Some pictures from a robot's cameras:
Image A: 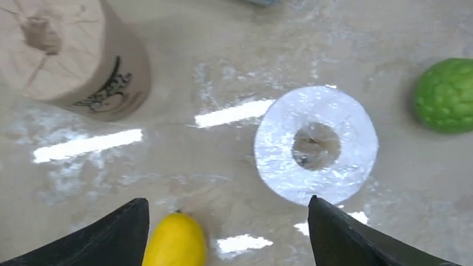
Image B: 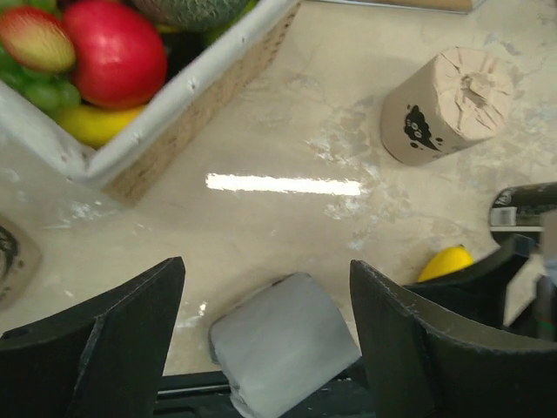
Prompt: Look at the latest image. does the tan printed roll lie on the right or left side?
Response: right

